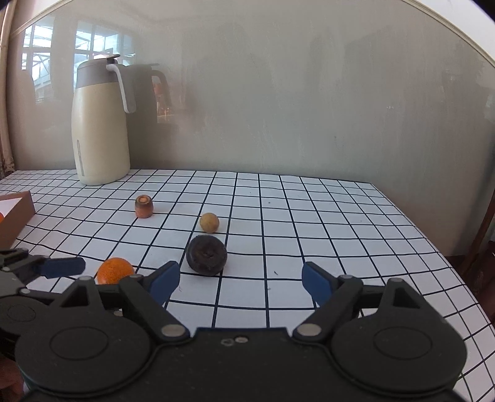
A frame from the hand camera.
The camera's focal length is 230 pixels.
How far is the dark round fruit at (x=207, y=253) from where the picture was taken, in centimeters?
23.0 cm
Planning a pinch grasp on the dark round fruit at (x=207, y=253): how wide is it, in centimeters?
4.2 cm
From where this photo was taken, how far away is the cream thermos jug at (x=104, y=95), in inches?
14.0 in
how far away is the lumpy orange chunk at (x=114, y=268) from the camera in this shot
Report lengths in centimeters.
18.6 cm
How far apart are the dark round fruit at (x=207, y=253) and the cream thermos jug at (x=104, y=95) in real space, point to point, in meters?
0.380 m
